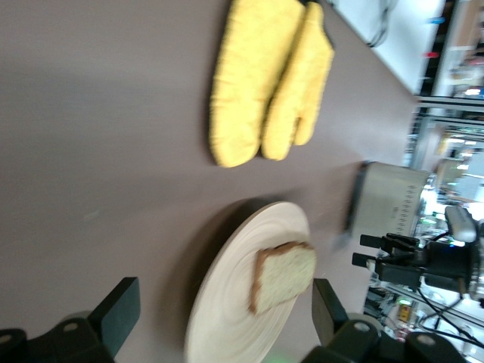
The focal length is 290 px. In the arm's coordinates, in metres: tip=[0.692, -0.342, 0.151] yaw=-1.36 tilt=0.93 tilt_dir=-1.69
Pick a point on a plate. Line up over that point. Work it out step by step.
Plate: at (224, 333)
Going straight down, the gripper lands at: (92, 220)
Error right in the image ≈ 0.146 m
Error up in the image ≈ -0.249 m
Image right, in the arm's axes = (cos(yaw), sin(yaw)) = (cos(-1.36), sin(-1.36)) = (0.209, -0.978)
Image up, in the arm's axes = (-sin(yaw), cos(yaw)) = (0.978, 0.209)
Move = error right * image right + error up * image up = 0.146 * (0.209, -0.978) + (-0.249) * (0.978, 0.209) = (-0.213, -0.195) m
Target = tip + move = (0.692, -0.342) + (-0.213, -0.195) = (0.479, -0.537) m
Length of the move = sqrt((-0.213)^2 + (-0.195)^2) = 0.289 m
Lined up before the move (within 0.02 m)? 0.289 >= 0.02, so no
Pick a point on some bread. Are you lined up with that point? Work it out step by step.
Bread: at (286, 266)
Going straight down, the gripper lands at: (92, 220)
Error right in the image ≈ 0.286 m
Error up in the image ≈ -0.199 m
Image right, in the arm's axes = (cos(yaw), sin(yaw)) = (cos(-1.36), sin(-1.36)) = (0.209, -0.978)
Image up, in the arm's axes = (-sin(yaw), cos(yaw)) = (0.978, 0.209)
Move = error right * image right + error up * image up = 0.286 * (0.209, -0.978) + (-0.199) * (0.978, 0.209) = (-0.135, -0.321) m
Target = tip + move = (0.692, -0.342) + (-0.135, -0.321) = (0.557, -0.663) m
Length of the move = sqrt((-0.135)^2 + (-0.321)^2) = 0.348 m
Lined up (within 0.02 m)? 0.348 >= 0.02, so no
